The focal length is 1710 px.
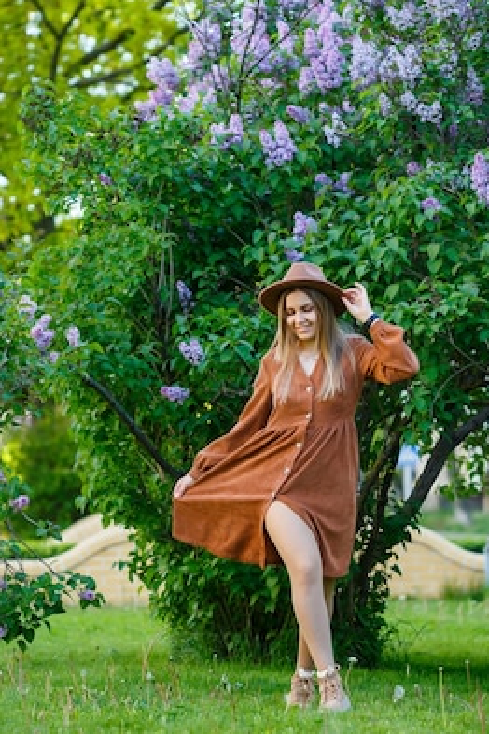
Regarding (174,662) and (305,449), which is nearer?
(305,449)

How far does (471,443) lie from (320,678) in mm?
4117

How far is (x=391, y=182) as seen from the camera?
7957 millimetres

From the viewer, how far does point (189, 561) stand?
29.2 ft

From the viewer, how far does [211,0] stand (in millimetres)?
9734

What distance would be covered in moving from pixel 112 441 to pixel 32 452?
12.9 meters

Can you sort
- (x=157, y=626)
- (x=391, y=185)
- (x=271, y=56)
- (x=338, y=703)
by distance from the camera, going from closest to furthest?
(x=338, y=703)
(x=391, y=185)
(x=271, y=56)
(x=157, y=626)

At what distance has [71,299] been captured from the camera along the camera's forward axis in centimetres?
856

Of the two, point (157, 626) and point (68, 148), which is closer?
point (68, 148)

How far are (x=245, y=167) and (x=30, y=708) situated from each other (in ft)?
10.4

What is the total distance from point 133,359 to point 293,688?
7.03 ft

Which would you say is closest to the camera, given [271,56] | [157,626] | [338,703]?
[338,703]

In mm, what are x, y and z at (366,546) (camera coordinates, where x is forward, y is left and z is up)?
(8944, -639, -936)

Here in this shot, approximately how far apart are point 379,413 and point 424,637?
9.97ft

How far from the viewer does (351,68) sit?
8.14m

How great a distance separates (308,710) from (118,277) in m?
2.66

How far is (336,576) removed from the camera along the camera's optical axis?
675 centimetres

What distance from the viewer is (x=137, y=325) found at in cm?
892

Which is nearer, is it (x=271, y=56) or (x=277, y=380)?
(x=277, y=380)

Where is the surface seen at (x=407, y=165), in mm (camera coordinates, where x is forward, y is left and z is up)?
(8120, -779, 961)

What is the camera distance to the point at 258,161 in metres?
8.53

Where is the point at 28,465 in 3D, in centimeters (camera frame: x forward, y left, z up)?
(2163, 271, -124)

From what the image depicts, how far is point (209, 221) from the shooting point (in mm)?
8698
